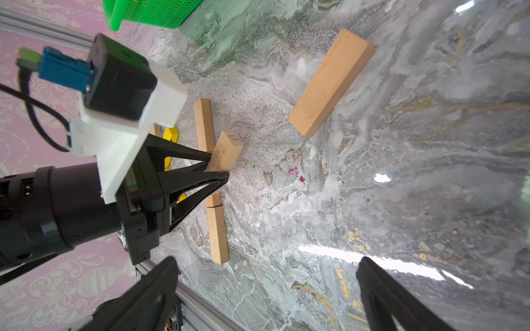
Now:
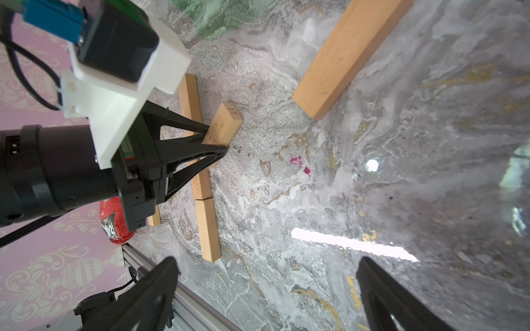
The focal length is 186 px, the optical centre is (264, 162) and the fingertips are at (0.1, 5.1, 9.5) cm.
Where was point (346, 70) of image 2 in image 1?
[328, 99]
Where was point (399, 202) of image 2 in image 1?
[374, 203]
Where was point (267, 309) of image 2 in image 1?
[270, 306]
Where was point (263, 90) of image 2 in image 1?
[265, 113]
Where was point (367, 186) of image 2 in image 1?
[350, 191]
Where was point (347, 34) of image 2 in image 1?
[327, 73]
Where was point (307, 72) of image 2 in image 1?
[299, 100]
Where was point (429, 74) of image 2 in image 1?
[389, 103]
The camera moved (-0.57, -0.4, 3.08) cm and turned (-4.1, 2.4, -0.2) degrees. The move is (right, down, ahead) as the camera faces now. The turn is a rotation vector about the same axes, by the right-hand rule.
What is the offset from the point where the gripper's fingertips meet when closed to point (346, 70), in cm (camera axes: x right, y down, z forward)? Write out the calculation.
Same point in image 1: (328, 99)
Lens distortion: small
With the camera's turn undone = (328, 99) rotated by (4.1, -2.4, 0.2) degrees = (321, 85)
Disparity in x = 321 - 346 = -25 px
Pixels from centre = 321 - 264 = 57 px
Depth = (focal length × move right - pixels from centre × move ahead) / disparity = (186 × (-0.57) - 57 × 3.08) / (-25) = (-106.02 - 175.56) / (-25) = -281.58 / (-25) = 11.3 cm
Right of the camera ≈ 5.0 cm
Down from the camera ≈ -5.2 cm
Offset = (right, down, depth) - fingertips = (5.0, -5.2, 11.3) - (0.1, 5.1, 9.5) = (4.9, -10.3, 1.8) cm
Between the fingers? no
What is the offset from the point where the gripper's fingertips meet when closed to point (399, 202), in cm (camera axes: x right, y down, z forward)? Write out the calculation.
Same point in image 1: (374, 203)
Lens distortion: small
With the camera's turn undone = (374, 203) rotated by (4.1, -2.4, 0.2) degrees = (362, 189)
Disparity in x = 362 - 399 = -37 px
Pixels from centre = 362 - 264 = 98 px
Depth = (focal length × move right - pixels from centre × move ahead) / disparity = (186 × (-0.57) - 98 × 3.08) / (-37) = (-106.02 - 301.84) / (-37) = -407.86 / (-37) = 11.0 cm
Right of the camera ≈ 8.0 cm
Down from the camera ≈ 2.2 cm
Offset = (right, down, depth) - fingertips = (8.0, 2.2, 11.0) - (0.1, 5.1, 9.5) = (7.9, -2.9, 1.5) cm
Between the fingers? no
